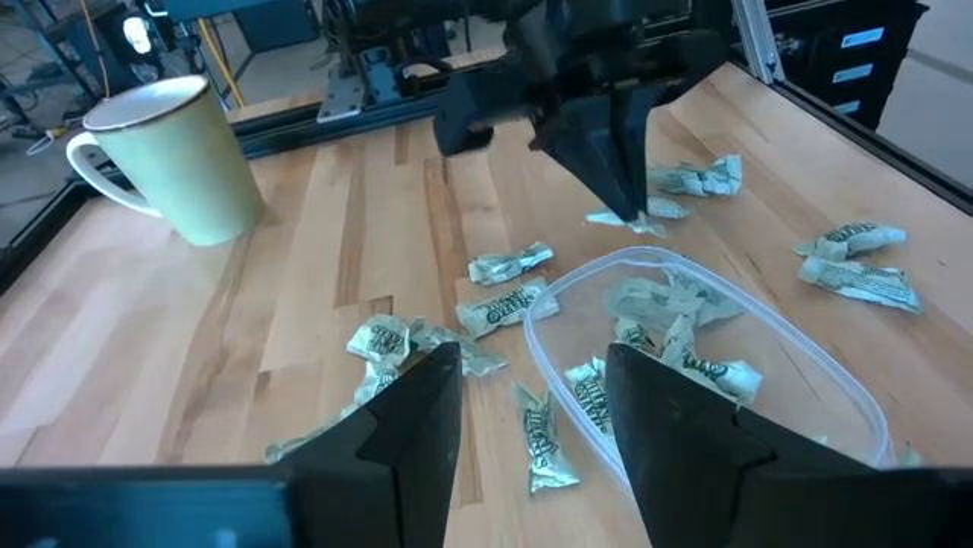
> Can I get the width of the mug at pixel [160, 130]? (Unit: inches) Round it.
5
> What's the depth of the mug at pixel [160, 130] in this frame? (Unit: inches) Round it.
14
